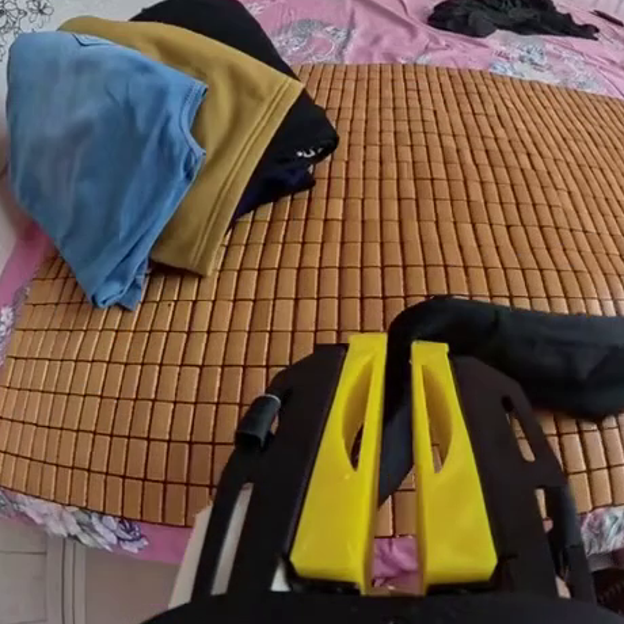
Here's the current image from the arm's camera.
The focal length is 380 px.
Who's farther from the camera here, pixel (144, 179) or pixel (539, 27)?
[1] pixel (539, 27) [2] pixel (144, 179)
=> 1
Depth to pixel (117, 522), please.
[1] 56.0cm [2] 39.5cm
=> 2
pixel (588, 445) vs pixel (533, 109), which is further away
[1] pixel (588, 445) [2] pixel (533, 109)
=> 2
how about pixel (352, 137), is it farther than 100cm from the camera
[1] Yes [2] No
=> 2
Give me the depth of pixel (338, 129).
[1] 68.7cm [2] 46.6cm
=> 1
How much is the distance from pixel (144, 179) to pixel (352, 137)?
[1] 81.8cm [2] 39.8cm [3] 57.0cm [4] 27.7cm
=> 2
